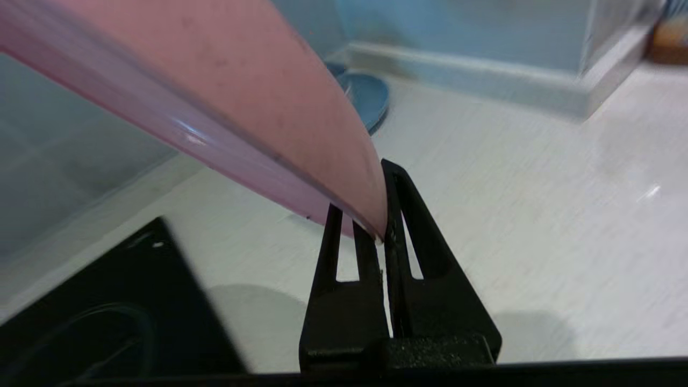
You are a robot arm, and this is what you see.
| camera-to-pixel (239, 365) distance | 30cm |
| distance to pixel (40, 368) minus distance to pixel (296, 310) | 7cm |
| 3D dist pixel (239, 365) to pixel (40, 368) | 28cm |
